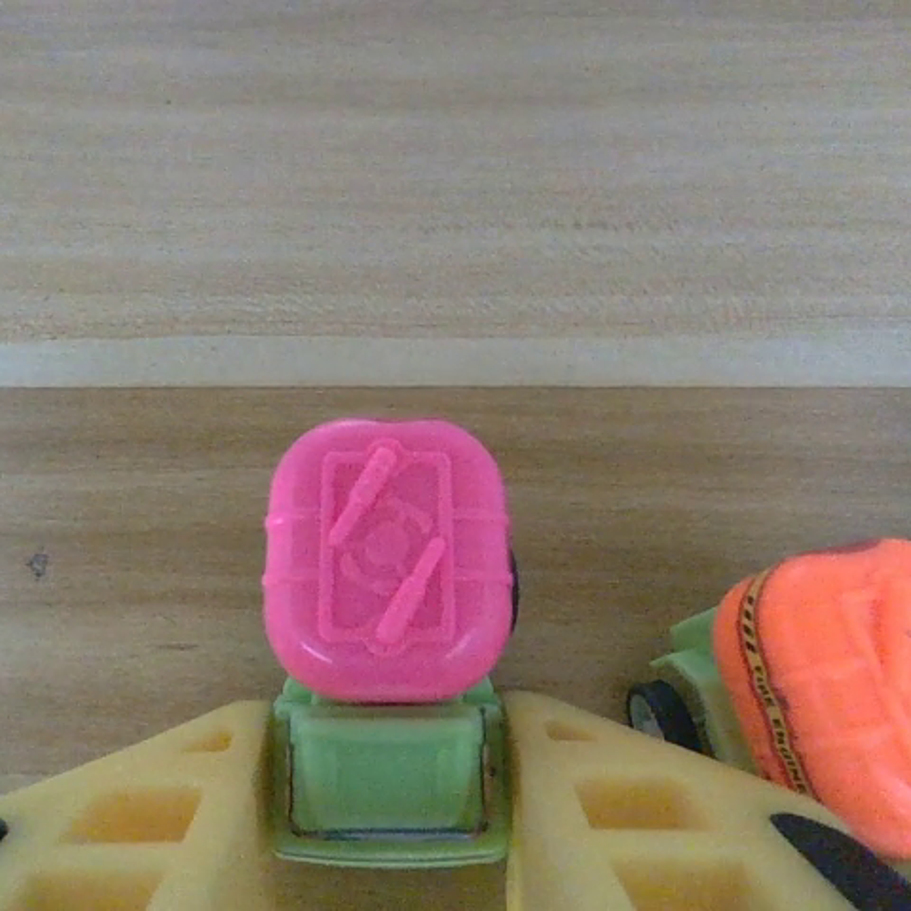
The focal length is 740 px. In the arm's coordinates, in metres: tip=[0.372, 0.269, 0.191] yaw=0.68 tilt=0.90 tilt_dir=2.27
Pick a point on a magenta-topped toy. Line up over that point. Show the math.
Magenta-topped toy: pixel (390, 558)
Spot straight below the gripper: (386, 736)
Offset right in the picture ≈ 0.001 m
Offset up in the picture ≈ 0.013 m
Picture right, in the arm's axes = (cos(yaw), sin(yaw)) = (cos(0.68), sin(0.68)) = (0.778, 0.629)
Picture up, in the arm's axes = (-sin(yaw), cos(yaw)) = (-0.629, 0.778)
Move = offset right × picture right + offset up × picture up = 0.001 × (0.778, 0.629) + 0.013 × (-0.629, 0.778) = (-0.007, 0.011) m
Goal = tip + move = (0.372, 0.269) + (-0.007, 0.011) = (0.365, 0.280) m
Distance to move = √((-0.007)² + 0.011²) = 0.013 m
Lined up already (within 0.02 m)? 0.013 < 0.02, so yes
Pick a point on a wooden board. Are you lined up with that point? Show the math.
Wooden board: pixel (55, 477)
Spot straight below the gripper: (386, 736)
Offset right in the picture ≈ -0.052 m
Offset up in the picture ≈ 0.041 m
Picture right, in the arm's axes = (cos(yaw), sin(yaw)) = (cos(0.68), sin(0.68)) = (0.778, 0.629)
Picture up, in the arm's axes = (-sin(yaw), cos(yaw)) = (-0.629, 0.778)
Move = offset right × picture right + offset up × picture up = -0.052 × (0.778, 0.629) + 0.041 × (-0.629, 0.778) = (-0.066, -0.001) m
Goal = tip + move = (0.372, 0.269) + (-0.066, -0.001) = (0.306, 0.268) m
Distance to move = √((-0.066)² + (-0.001)²) = 0.066 m
Lined up (within 0.02 m)? 0.066 ≥ 0.02, so no
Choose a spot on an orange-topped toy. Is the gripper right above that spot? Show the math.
Orange-topped toy: pixel (860, 693)
Spot straight below the gripper: (386, 736)
Offset right in the picture ≈ 0.046 m
Offset up in the picture ≈ -0.001 m
Picture right, in the arm's axes = (cos(yaw), sin(yaw)) = (cos(0.68), sin(0.68)) = (0.778, 0.629)
Picture up, in the arm's axes = (-sin(yaw), cos(yaw)) = (-0.629, 0.778)
Move = offset right × picture right + offset up × picture up = 0.046 × (0.778, 0.629) + (-0.001) × (-0.629, 0.778) = (0.036, 0.028) m
Goal = tip + move = (0.372, 0.269) + (0.036, 0.028) = (0.408, 0.297) m
Distance to move = √(0.036² + 0.028²) = 0.046 m
Lined up (within 0.02 m)? 0.046 ≥ 0.02, so no
